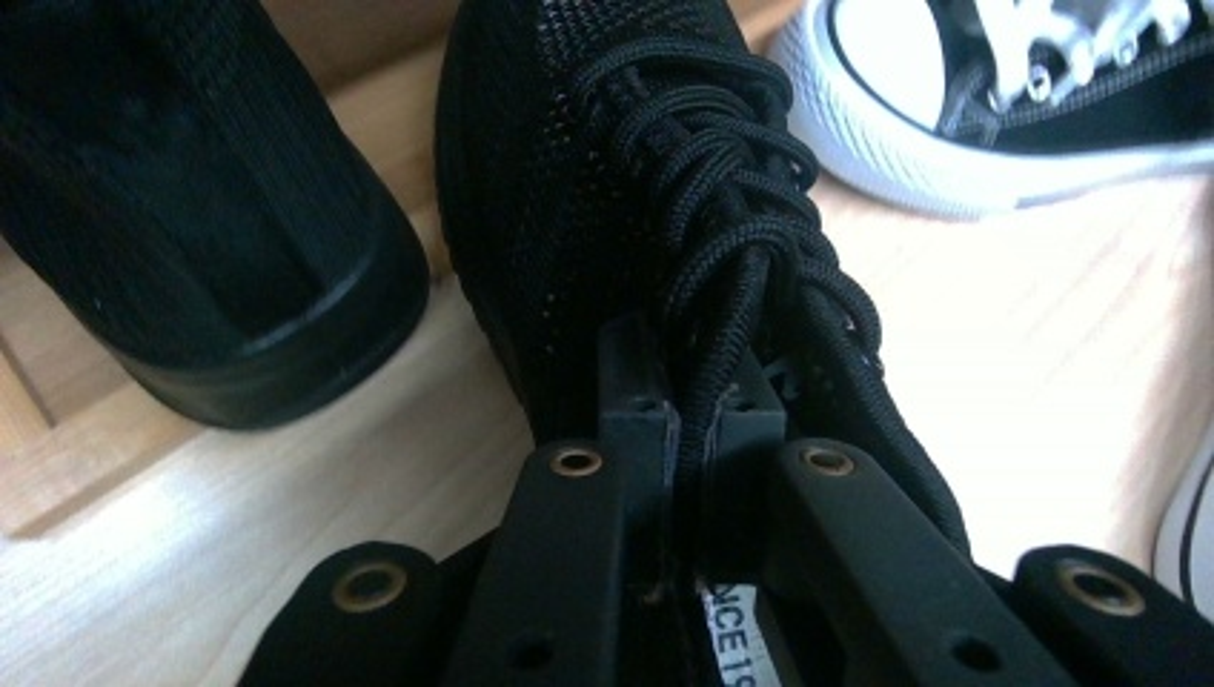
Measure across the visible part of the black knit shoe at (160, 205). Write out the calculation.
Real size: about 6.7 cm
Edges: (50, 281), (319, 96)
Size in pixels = sqrt((319 - 50)^2 + (281 - 96)^2) = 326 px
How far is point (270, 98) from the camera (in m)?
0.119
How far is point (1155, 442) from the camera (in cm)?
23.1
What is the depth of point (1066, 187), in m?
0.232
